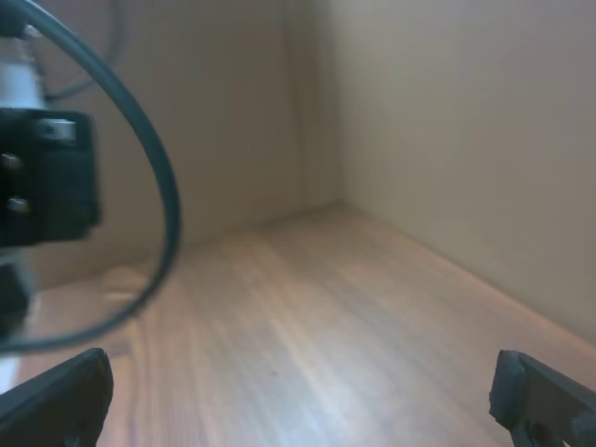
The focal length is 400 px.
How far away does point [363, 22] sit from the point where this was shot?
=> 0.829m
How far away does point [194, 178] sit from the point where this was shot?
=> 0.963m
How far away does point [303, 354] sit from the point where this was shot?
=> 0.631m
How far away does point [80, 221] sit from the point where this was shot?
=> 0.214m
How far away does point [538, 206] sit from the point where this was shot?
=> 0.598m
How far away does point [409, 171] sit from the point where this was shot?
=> 0.843m
